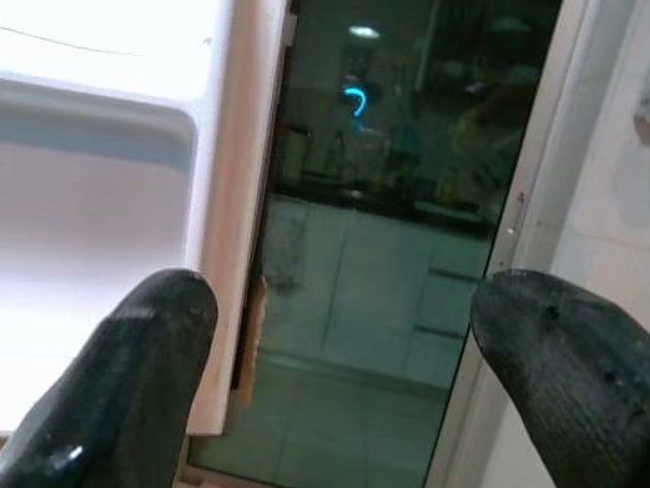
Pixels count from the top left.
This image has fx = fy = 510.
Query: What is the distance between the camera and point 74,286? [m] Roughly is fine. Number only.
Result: 0.31
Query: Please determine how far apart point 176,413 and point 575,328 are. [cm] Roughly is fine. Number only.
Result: 6
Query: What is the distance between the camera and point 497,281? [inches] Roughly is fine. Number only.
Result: 4
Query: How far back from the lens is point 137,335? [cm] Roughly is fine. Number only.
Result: 7
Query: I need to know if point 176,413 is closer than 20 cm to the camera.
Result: Yes.
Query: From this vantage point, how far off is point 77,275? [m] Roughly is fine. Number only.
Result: 0.31
